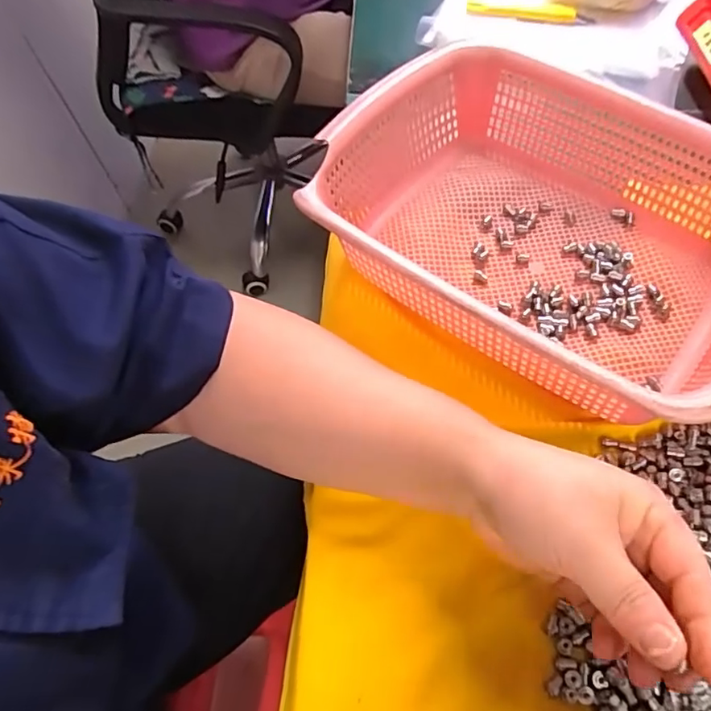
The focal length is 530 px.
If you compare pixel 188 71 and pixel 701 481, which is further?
pixel 188 71

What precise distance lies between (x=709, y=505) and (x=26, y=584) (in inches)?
12.91

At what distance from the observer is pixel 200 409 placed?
0.31m

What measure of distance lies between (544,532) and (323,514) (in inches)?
5.45

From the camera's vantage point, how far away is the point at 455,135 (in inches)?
17.44

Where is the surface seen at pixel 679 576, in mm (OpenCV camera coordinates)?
(126, 87, 185)

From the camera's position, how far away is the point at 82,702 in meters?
0.25

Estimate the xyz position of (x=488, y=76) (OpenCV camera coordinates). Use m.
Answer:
(0.103, -0.207, 0.406)

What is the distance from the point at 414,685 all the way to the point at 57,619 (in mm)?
160

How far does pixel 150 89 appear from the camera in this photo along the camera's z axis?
1.09 meters

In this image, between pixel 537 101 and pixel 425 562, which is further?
pixel 537 101

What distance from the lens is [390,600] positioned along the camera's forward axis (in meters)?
0.27

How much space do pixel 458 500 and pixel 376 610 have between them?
8.1 cm

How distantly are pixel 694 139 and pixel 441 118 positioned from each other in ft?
0.60

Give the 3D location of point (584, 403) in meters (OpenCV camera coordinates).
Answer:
(0.138, 0.030, 0.300)

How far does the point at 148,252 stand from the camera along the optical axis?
0.29m

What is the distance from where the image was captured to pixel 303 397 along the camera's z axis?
279 millimetres

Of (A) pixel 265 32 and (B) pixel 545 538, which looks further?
(A) pixel 265 32

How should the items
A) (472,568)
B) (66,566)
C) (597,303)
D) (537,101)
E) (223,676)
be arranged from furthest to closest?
1. (223,676)
2. (537,101)
3. (597,303)
4. (472,568)
5. (66,566)

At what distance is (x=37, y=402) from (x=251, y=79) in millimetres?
965

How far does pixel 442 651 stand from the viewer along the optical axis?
0.833ft

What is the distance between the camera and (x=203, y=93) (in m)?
1.08

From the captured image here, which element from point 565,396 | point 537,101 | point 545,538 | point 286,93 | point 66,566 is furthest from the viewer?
point 286,93
